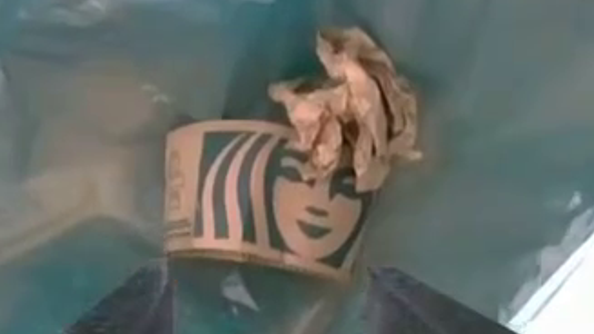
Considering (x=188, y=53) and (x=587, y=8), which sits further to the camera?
(x=188, y=53)

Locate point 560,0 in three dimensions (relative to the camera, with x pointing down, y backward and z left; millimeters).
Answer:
(-33, -127, -53)

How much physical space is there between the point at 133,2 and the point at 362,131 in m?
0.102

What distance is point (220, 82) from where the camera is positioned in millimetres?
245

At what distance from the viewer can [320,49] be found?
241 millimetres

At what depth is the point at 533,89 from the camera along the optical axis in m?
0.153

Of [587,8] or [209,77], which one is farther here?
[209,77]

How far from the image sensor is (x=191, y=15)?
0.622 feet

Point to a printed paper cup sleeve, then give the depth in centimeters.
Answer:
(266,204), 24.9 centimeters

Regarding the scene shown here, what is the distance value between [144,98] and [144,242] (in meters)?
0.073

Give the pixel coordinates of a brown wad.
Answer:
(347, 104)

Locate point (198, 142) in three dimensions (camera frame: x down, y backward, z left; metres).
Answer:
(-0.011, -0.259, 0.044)

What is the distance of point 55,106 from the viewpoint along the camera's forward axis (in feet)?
0.738

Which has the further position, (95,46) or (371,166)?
(371,166)

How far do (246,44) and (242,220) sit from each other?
7.4 centimetres

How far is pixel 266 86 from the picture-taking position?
0.261m

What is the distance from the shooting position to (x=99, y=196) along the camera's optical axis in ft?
0.853

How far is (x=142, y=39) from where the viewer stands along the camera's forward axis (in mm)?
207

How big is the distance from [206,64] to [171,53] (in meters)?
0.016
